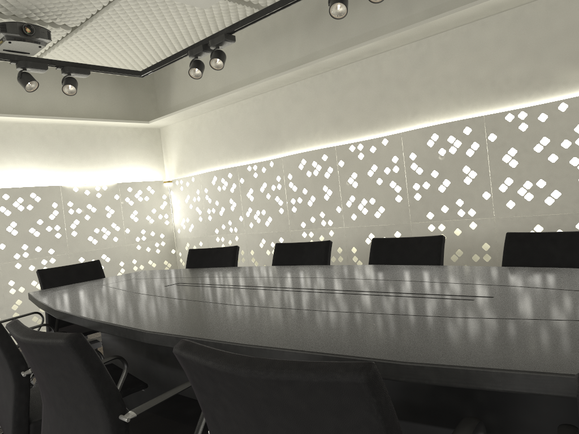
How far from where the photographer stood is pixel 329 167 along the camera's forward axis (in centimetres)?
404

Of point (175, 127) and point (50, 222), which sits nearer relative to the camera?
point (50, 222)

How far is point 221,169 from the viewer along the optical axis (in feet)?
16.2

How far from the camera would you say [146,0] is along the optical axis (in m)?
3.46

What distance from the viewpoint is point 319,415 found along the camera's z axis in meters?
0.74

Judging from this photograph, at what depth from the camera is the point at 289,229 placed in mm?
4413

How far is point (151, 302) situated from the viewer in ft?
6.60

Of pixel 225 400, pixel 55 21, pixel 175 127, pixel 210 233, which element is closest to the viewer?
pixel 225 400

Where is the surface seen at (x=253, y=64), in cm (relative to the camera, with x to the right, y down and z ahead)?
(-33, -141, 462)

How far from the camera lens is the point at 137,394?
230 centimetres

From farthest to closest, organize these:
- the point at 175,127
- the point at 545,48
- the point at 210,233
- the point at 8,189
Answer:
the point at 175,127 → the point at 210,233 → the point at 8,189 → the point at 545,48

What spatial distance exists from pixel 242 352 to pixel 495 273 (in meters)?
1.03

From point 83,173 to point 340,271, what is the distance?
3.68m

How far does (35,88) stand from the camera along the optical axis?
10.5ft

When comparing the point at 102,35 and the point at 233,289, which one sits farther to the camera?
the point at 102,35

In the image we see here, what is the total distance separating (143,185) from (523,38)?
386 centimetres

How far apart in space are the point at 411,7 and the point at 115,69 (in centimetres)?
214

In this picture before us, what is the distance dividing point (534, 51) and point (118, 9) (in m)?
2.78

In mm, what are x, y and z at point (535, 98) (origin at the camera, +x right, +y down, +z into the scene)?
(1480, -712, 3014)

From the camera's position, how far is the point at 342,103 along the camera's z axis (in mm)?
3982

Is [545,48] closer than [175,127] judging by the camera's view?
Yes

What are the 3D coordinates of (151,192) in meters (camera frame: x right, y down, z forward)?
(-1.55, -0.27, 5.61)

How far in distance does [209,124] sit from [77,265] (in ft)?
7.45
